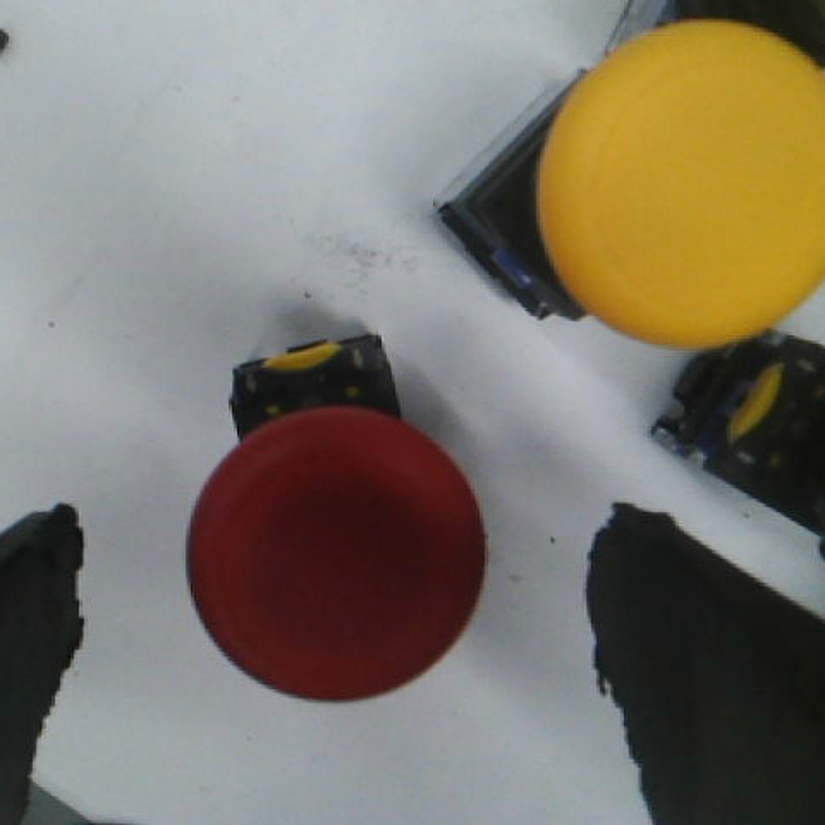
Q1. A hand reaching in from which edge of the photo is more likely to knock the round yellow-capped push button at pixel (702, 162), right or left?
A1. right

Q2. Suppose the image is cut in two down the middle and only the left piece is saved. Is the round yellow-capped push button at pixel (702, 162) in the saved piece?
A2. no

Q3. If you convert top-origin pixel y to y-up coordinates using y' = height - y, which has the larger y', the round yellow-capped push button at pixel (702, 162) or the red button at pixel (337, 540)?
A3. the round yellow-capped push button

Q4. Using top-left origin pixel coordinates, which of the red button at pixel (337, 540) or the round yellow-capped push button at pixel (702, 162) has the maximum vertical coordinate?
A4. the red button

